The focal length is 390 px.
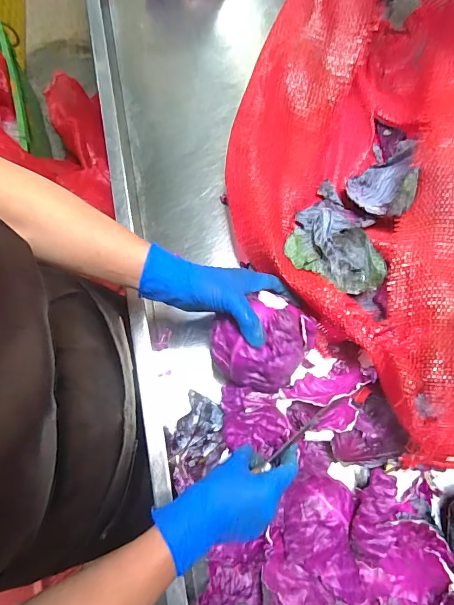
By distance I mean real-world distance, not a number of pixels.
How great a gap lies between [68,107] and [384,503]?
151.6cm

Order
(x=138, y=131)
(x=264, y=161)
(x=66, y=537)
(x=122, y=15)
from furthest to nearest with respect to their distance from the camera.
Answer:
(x=122, y=15) > (x=138, y=131) > (x=264, y=161) > (x=66, y=537)

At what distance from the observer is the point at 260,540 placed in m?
0.413

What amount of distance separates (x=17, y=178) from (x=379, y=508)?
489mm

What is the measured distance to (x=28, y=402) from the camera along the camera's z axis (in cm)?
26.2

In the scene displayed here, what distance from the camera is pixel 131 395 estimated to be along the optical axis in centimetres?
45.0

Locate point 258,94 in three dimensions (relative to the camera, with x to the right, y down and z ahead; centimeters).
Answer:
(5.1, -28.2, 57.4)

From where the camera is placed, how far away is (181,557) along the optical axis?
1.119 feet

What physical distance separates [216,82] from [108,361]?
501 millimetres

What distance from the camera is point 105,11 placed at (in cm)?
71.3

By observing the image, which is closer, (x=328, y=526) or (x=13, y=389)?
(x=13, y=389)

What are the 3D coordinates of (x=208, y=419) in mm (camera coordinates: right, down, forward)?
(-19, 152, 480)

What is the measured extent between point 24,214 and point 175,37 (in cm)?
51.3

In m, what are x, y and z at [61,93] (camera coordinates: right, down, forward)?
(-0.540, -0.684, 1.451)

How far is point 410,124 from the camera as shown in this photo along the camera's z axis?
0.592 meters

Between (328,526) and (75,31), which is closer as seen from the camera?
(328,526)

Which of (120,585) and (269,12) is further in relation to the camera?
(269,12)

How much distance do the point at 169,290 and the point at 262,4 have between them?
58.6 centimetres

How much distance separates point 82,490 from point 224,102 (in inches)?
23.24

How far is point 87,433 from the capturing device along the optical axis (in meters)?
0.371

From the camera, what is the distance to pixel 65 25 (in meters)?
1.836

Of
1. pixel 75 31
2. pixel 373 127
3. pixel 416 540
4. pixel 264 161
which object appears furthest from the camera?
pixel 75 31

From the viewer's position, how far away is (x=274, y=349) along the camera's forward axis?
0.415 m
